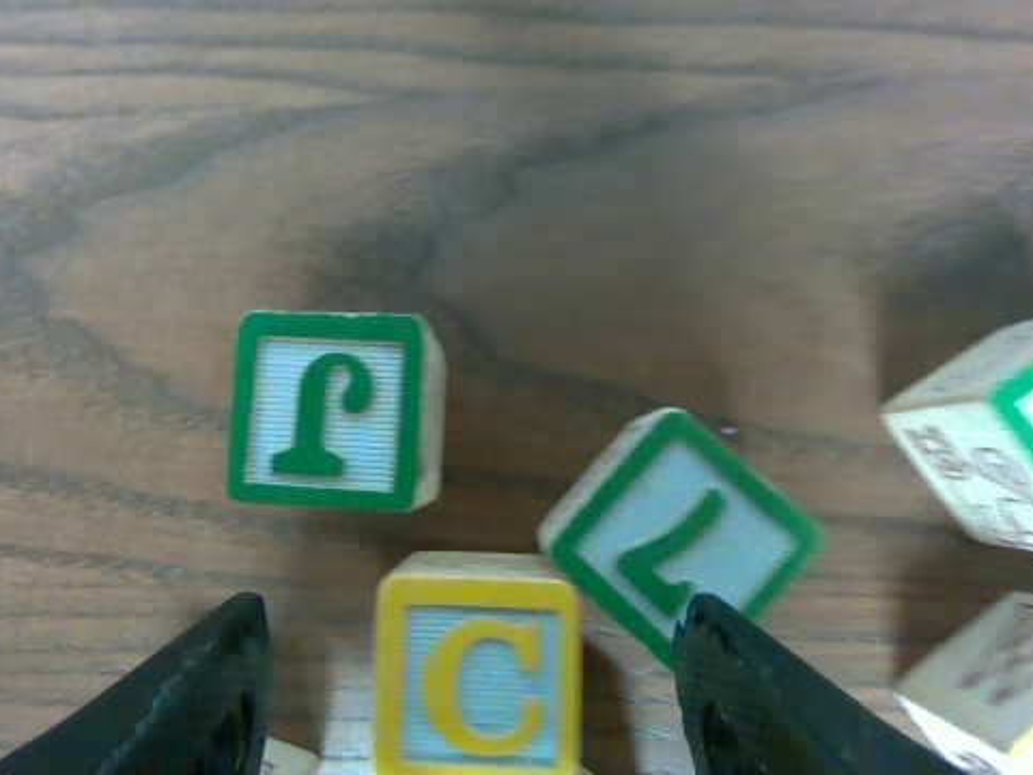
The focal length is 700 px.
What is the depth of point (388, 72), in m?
0.15
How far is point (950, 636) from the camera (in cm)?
12.6
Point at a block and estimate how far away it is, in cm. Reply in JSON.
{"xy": [336, 429], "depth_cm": 10.7}
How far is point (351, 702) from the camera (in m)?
0.13
